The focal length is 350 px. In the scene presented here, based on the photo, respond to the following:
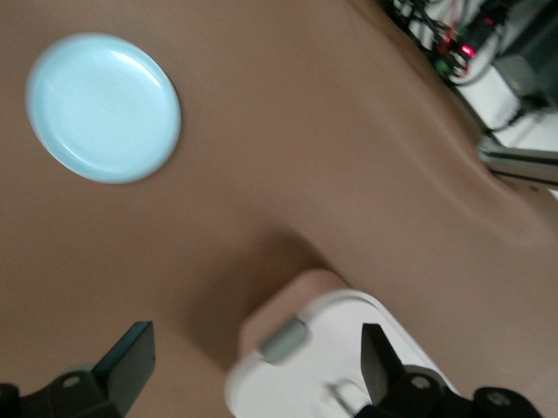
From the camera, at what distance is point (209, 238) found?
1.783 feet

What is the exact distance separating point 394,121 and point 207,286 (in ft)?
1.29

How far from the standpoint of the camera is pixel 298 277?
0.58 metres

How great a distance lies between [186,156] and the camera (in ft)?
1.67

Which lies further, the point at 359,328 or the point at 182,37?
the point at 182,37

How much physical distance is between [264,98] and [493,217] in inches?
17.65

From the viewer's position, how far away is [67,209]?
501 millimetres

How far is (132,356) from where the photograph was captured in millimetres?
127

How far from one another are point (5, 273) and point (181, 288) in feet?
0.82

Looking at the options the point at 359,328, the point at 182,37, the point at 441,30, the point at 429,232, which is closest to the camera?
the point at 359,328

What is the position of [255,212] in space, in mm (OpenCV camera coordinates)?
(-37, 6, 546)

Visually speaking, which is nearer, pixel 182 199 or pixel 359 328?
pixel 359 328

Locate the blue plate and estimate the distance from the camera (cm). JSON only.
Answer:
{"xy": [105, 109], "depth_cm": 47.2}

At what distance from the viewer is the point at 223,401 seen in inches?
24.20

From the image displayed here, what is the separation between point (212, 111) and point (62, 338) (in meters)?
0.42

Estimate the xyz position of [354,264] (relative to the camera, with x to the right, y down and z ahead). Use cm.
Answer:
(12.7, 9.3, 59.2)

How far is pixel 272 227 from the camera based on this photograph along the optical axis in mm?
555

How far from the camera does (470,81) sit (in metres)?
0.54
